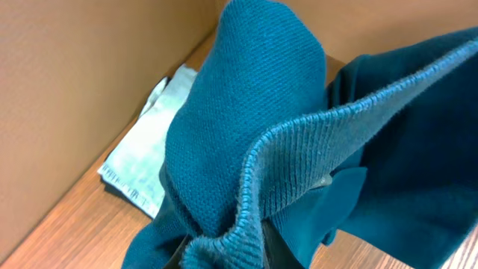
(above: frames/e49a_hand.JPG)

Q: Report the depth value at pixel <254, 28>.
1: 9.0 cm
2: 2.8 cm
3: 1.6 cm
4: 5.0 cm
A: 1
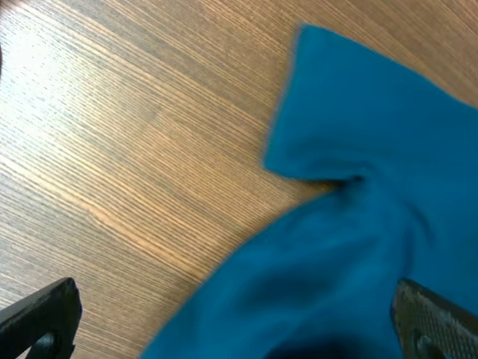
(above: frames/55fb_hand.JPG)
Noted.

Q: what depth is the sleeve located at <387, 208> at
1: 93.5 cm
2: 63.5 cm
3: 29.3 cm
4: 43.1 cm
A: 3
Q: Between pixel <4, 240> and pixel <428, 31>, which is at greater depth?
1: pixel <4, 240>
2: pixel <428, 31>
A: 2
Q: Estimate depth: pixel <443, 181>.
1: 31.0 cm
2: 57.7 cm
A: 1
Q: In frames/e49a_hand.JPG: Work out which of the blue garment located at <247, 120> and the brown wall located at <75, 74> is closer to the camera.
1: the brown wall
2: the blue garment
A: 2
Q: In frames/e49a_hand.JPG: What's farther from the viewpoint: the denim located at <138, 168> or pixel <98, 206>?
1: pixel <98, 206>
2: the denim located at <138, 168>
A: 1
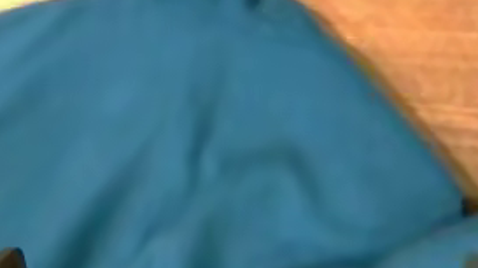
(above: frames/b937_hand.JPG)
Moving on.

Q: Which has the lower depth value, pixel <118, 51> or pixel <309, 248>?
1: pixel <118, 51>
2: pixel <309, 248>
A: 2
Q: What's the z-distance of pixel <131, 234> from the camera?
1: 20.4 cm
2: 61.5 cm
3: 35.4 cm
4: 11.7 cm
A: 3
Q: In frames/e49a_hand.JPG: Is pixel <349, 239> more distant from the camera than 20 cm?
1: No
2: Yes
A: 2
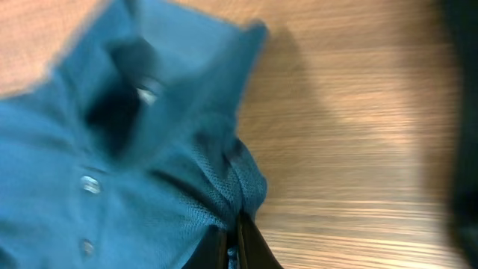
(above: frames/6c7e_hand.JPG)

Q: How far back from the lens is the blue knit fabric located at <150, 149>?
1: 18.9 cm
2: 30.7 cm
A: 1
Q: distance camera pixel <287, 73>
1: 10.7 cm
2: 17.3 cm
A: 2
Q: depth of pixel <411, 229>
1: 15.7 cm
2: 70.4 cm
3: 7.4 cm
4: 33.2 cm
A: 1
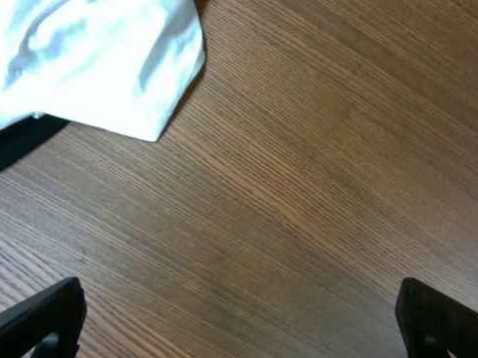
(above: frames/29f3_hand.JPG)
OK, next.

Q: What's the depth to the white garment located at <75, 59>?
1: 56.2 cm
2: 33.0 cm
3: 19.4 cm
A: 3
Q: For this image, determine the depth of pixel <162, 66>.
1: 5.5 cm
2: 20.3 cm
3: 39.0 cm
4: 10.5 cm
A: 2
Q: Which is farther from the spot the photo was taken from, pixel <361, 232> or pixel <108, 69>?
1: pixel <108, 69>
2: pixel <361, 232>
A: 2
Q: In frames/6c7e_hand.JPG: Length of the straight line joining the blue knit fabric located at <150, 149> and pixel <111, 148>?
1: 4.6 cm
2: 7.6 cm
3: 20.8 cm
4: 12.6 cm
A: 1
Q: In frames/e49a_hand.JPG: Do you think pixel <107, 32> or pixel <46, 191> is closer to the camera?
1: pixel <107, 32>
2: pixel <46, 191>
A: 1
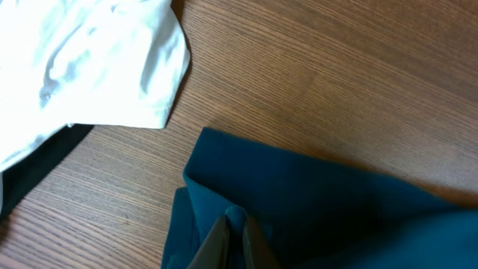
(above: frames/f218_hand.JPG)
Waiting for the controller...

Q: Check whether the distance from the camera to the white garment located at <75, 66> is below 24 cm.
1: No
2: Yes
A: 2
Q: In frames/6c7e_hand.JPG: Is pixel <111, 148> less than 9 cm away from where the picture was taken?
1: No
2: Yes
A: 1
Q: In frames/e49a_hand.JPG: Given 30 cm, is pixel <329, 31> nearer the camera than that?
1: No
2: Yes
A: 1
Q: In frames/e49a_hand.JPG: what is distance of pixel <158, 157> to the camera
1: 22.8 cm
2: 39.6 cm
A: 2
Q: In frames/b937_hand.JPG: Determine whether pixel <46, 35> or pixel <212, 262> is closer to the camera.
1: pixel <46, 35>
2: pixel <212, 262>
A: 2
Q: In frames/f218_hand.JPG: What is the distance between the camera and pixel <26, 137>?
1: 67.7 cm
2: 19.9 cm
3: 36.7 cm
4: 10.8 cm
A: 2
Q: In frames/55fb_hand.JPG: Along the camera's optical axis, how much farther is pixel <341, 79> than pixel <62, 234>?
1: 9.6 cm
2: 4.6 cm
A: 2
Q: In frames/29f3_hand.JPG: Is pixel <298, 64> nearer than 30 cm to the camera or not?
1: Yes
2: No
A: 1
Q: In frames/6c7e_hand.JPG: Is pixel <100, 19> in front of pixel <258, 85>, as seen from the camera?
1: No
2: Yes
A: 1
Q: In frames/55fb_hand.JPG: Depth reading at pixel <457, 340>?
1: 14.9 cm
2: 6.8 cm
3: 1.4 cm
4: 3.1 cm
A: 2
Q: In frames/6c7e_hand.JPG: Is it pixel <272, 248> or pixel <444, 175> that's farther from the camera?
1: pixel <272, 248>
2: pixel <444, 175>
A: 1
